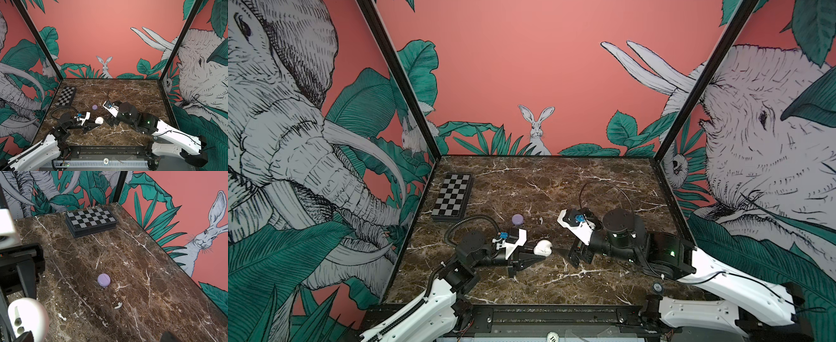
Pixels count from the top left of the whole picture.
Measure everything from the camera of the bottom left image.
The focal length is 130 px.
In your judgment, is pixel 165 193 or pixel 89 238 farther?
pixel 165 193

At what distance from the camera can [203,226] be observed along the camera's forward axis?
597mm

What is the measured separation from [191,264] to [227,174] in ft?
1.103

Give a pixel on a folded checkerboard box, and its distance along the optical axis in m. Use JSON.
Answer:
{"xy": [91, 221], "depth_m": 0.624}

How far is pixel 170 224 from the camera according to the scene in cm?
69.2

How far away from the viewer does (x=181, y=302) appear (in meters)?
0.545

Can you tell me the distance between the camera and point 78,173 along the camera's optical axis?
0.638 meters

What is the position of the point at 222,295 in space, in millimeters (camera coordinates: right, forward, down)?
(452, 600, 156)

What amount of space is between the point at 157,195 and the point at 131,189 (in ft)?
0.589

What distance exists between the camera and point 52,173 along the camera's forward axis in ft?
1.854

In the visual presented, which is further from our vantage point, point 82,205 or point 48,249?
point 82,205

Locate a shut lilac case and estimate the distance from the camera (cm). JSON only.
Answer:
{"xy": [103, 279], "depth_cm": 47.0}

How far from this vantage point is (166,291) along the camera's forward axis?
55.5 centimetres

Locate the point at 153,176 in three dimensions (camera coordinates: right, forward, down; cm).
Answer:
(18.9, 69.9, -37.0)

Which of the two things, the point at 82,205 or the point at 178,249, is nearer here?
the point at 178,249

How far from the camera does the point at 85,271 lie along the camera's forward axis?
19.39 inches

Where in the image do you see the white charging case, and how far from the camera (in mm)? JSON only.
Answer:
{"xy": [28, 320], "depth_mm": 108}

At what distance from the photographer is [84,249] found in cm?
55.3

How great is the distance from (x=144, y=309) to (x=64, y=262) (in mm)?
342

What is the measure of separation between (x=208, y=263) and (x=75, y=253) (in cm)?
57.1
